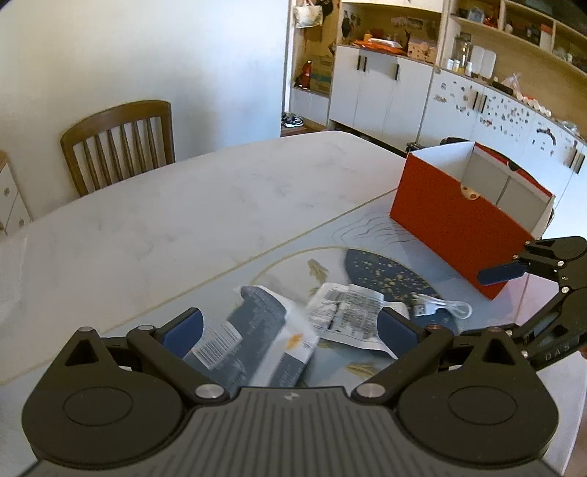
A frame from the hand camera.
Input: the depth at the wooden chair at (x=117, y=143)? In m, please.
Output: 0.868 m
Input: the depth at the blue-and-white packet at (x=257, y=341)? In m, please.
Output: 0.190 m
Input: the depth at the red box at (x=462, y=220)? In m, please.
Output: 0.298 m
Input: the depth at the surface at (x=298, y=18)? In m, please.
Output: 2.142 m
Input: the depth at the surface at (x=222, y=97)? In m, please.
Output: 1.055 m
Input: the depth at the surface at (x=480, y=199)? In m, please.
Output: 0.267 m
